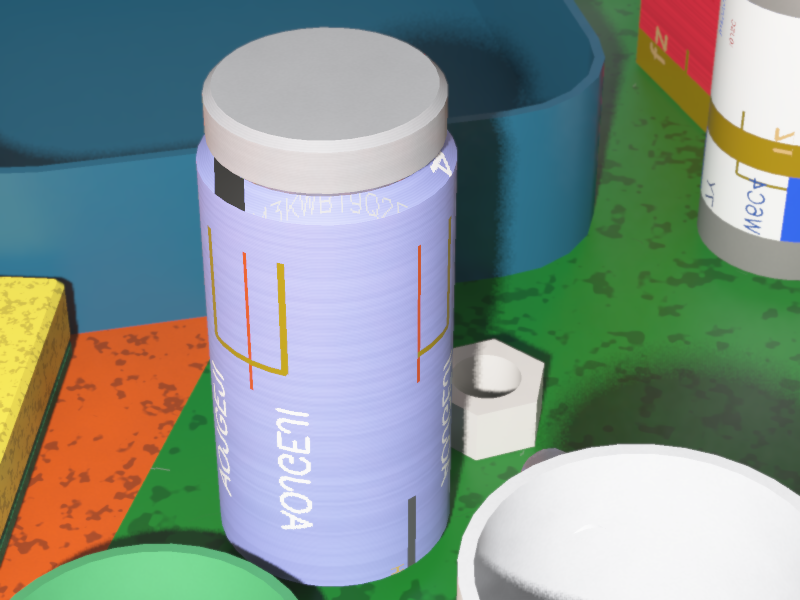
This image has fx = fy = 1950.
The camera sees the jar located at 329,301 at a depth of 46.2 centimetres.
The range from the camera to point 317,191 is 44.7 centimetres.
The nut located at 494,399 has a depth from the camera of 56.3 centimetres.
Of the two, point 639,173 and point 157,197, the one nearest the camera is point 157,197.
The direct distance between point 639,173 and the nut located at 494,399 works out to 16.2 centimetres.
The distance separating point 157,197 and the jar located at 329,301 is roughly 14.8 centimetres.
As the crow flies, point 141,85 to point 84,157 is 5.4 centimetres.
